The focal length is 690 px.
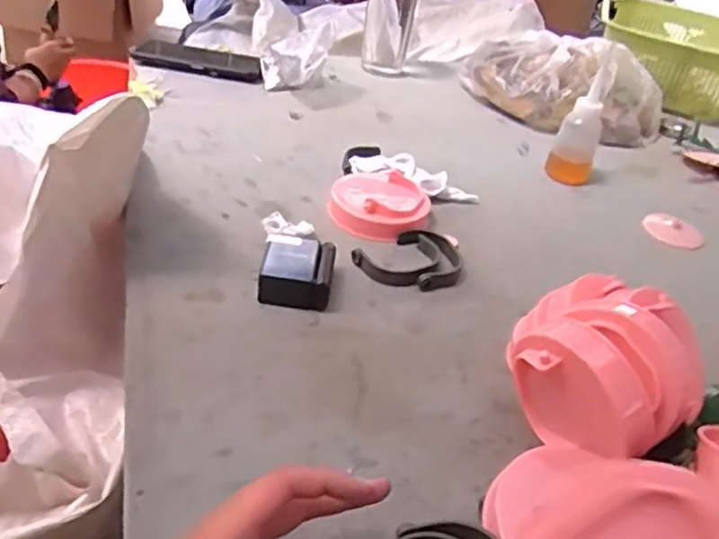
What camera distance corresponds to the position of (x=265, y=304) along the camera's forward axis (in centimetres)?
52.8

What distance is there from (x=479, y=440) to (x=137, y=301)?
10.58 inches

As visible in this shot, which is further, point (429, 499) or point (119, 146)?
point (119, 146)

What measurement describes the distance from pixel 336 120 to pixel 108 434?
478mm

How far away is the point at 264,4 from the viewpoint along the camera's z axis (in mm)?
1475

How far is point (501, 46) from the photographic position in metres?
0.92

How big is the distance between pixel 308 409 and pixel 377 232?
0.700ft

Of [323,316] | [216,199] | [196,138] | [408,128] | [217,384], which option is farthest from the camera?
[408,128]

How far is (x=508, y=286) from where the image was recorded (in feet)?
1.98

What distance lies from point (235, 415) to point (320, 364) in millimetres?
77

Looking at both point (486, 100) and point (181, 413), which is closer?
point (181, 413)

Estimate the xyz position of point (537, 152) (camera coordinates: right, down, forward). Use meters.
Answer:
(0.214, -0.141, 0.828)

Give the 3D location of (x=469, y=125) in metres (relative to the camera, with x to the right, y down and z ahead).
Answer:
(0.137, -0.180, 0.861)

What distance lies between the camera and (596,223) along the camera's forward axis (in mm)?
724

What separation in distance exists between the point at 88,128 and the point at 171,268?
0.13 m

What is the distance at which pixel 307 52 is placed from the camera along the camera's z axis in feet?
2.73

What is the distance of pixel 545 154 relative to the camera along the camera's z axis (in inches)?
32.47

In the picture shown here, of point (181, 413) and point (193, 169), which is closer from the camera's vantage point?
point (181, 413)

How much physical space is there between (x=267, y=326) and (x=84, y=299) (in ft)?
0.57

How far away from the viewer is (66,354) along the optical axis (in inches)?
21.95

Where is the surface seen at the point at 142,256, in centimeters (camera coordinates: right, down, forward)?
(-17.6, -1.1, 56.1)

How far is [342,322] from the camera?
20.84 inches

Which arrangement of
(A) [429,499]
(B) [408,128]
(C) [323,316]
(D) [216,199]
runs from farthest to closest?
(B) [408,128]
(D) [216,199]
(C) [323,316]
(A) [429,499]
